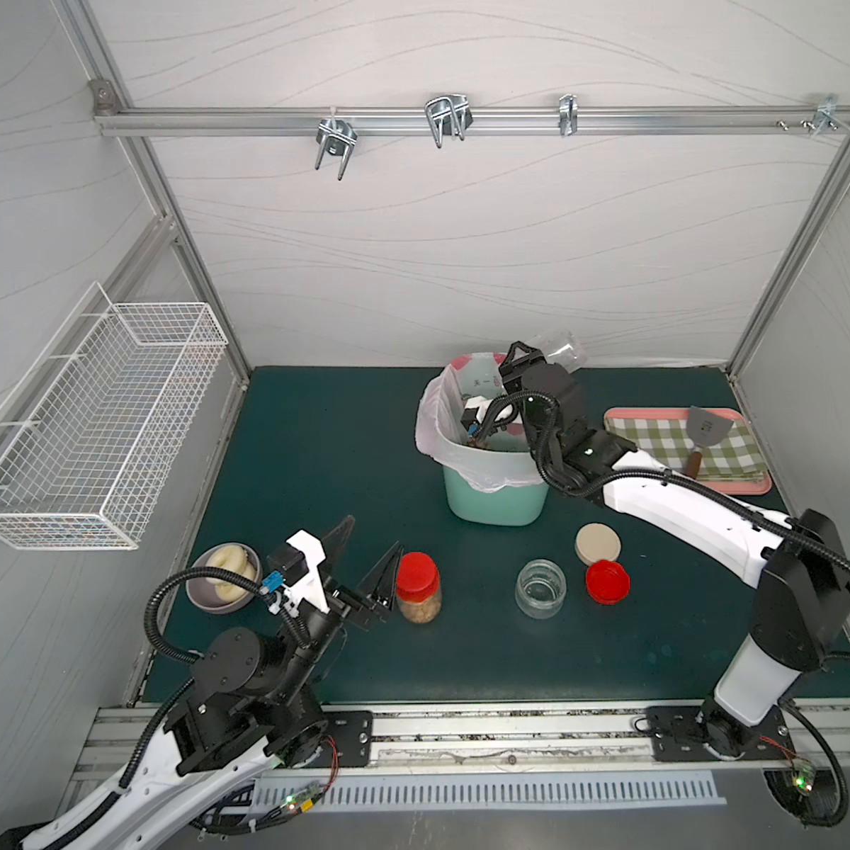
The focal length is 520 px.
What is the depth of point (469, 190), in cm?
93.7
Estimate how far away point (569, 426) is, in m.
0.607
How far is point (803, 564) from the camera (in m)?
0.513
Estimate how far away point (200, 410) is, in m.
0.738
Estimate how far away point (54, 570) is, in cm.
69.4
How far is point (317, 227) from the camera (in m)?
0.984
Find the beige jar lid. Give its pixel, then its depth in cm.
(596, 541), 94.2 cm
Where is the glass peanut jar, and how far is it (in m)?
(541, 585), 0.904 m
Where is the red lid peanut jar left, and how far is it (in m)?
(417, 587), 0.773 m
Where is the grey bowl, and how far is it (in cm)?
(204, 594), 85.4 cm
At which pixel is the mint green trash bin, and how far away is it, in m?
(523, 503), 0.933 m
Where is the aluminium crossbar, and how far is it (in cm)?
(771, 120), 81.3 cm
